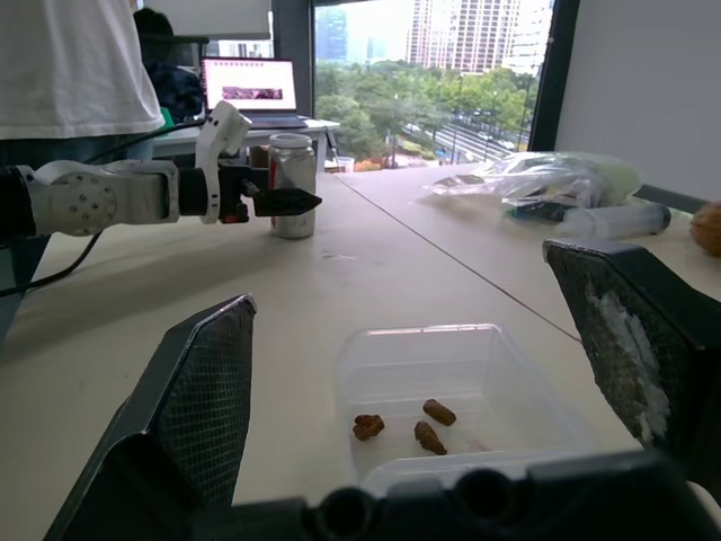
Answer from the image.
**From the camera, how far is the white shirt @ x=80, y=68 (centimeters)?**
85.6 centimeters.

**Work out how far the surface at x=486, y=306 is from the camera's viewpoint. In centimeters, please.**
40.1 centimeters.

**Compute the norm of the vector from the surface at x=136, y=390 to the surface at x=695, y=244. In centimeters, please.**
63.9 centimeters.

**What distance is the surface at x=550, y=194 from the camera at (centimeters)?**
63.5 centimeters.

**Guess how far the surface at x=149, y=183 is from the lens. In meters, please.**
0.389 meters.

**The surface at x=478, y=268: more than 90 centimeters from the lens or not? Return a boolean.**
False

